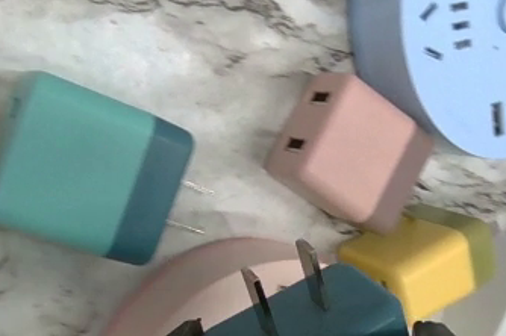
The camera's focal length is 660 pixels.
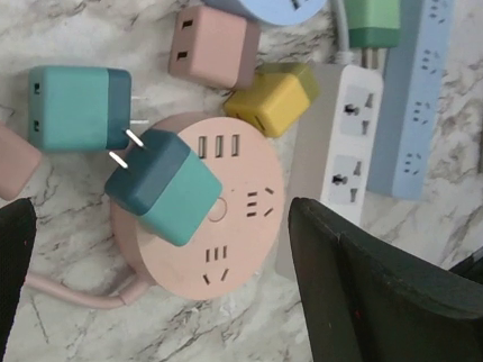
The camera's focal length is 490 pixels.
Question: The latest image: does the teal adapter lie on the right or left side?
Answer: left

